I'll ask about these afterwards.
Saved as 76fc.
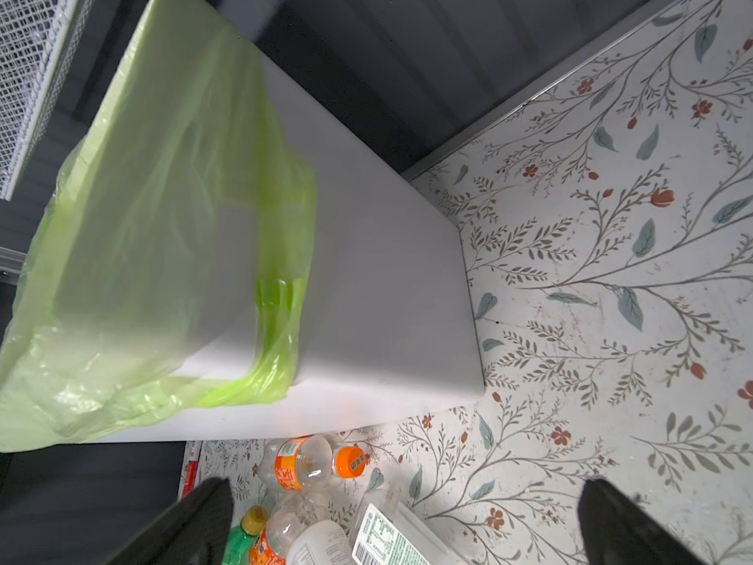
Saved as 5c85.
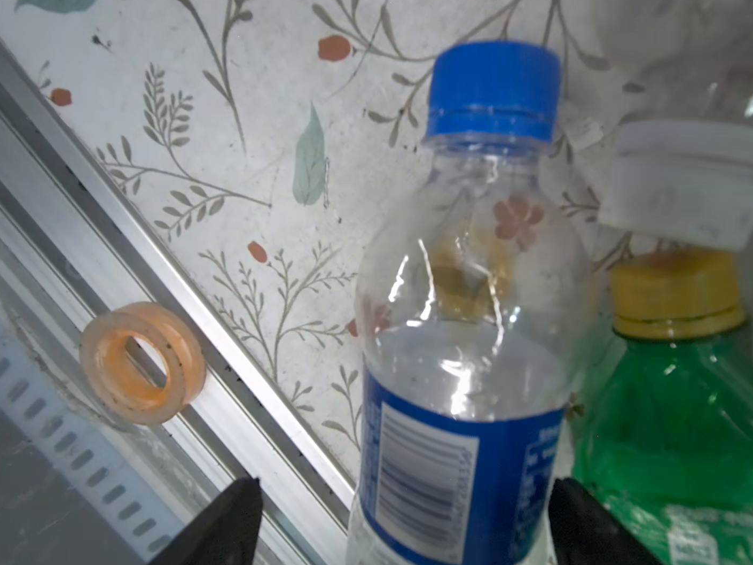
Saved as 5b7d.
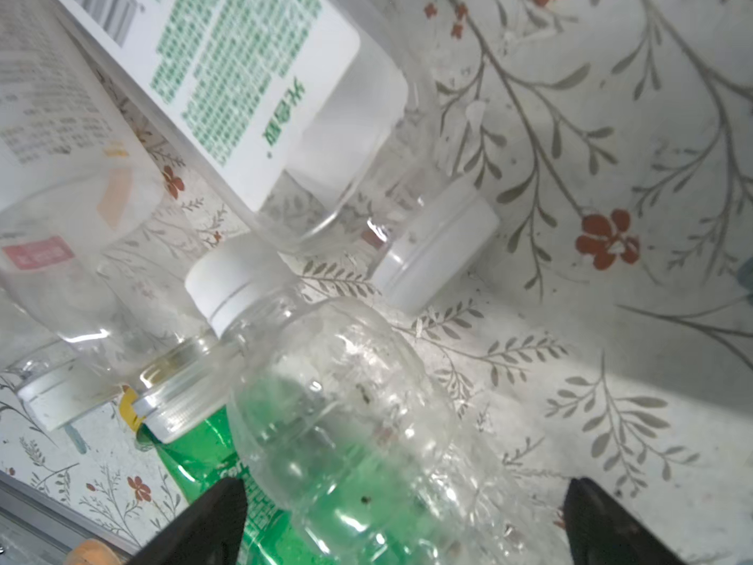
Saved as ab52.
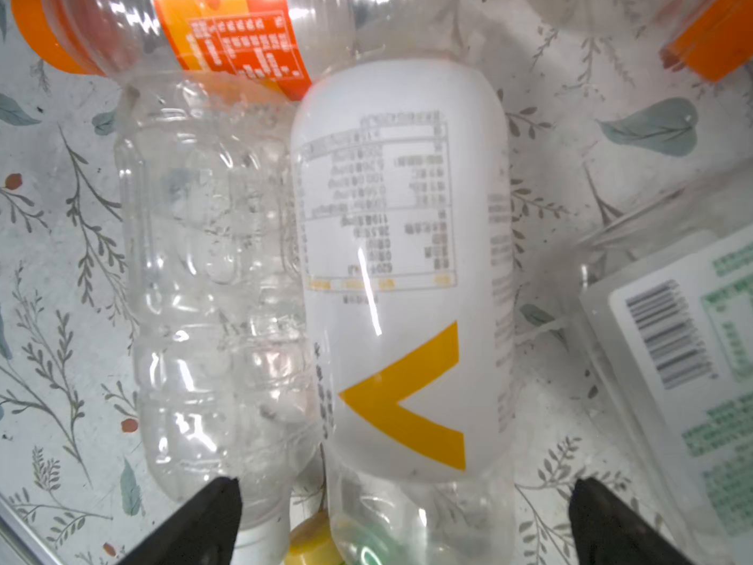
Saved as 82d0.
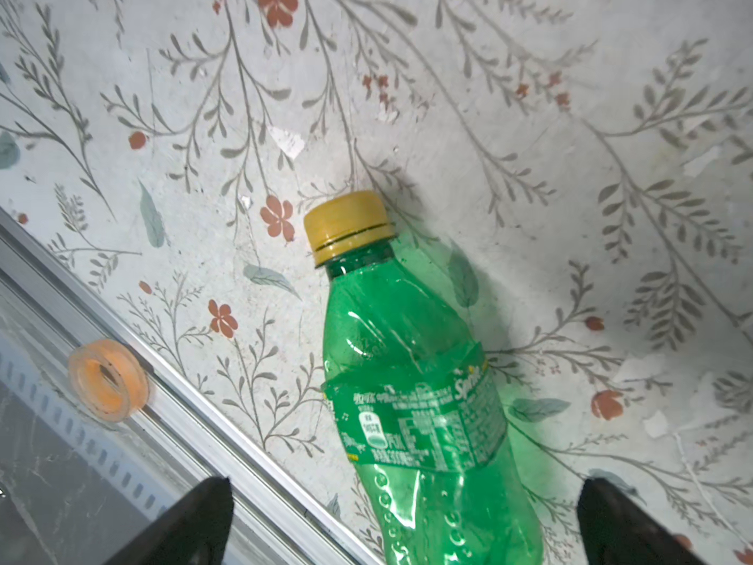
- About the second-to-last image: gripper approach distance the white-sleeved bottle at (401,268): 1.9 centimetres
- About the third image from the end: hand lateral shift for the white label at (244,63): 4.1 centimetres left
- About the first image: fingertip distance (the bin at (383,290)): 17.7 centimetres
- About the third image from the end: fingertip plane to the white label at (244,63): 4.9 centimetres
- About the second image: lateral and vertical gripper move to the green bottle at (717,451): 8.4 centimetres right / 0.9 centimetres up
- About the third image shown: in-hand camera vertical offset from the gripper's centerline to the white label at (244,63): 9.6 centimetres up
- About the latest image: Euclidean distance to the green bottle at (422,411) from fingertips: 2.6 centimetres
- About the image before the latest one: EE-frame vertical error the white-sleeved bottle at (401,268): 5.3 centimetres up
